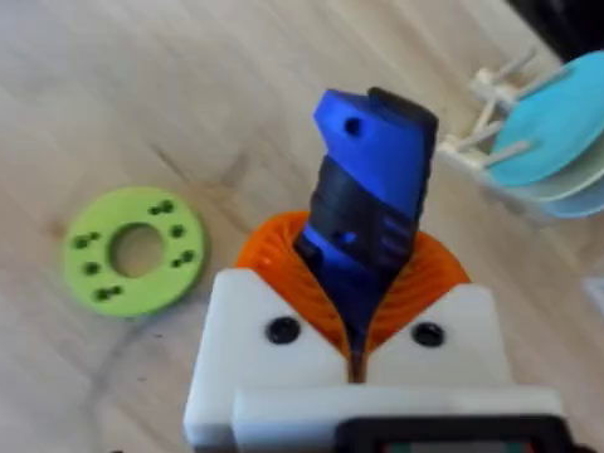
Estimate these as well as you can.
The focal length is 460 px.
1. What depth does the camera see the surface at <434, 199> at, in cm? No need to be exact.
38 cm.
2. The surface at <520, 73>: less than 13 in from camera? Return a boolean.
False
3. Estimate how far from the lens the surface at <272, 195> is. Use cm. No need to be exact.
36 cm.
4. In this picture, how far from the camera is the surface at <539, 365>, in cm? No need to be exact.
38 cm.
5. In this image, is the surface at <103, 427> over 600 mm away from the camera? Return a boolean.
False
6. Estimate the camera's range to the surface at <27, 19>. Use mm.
358 mm.
